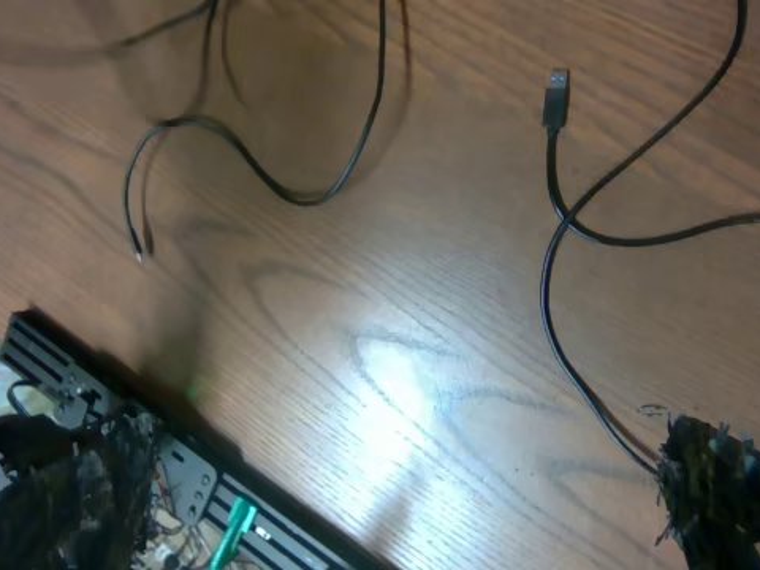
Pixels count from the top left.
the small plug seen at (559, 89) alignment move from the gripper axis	right 11.6 cm, up 4.5 cm
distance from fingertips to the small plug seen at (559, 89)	34.4 cm
